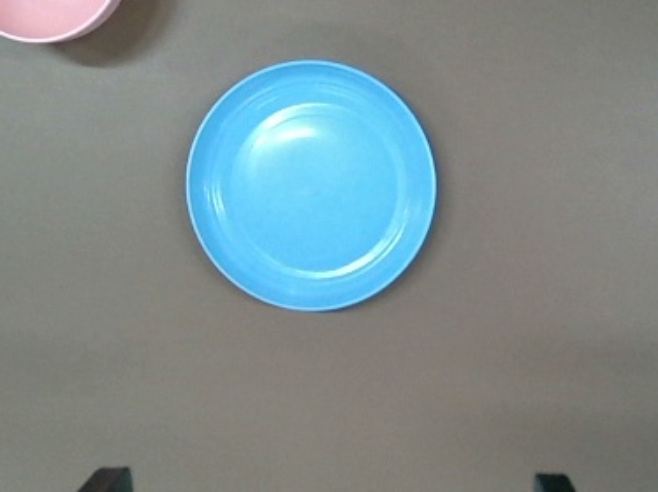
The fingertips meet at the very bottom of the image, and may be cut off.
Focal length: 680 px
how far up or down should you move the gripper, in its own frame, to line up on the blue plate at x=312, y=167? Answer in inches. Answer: 2.9 up
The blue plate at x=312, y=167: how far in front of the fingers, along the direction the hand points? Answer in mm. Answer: 406
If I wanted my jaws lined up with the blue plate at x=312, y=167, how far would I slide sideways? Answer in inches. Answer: 1.8 left
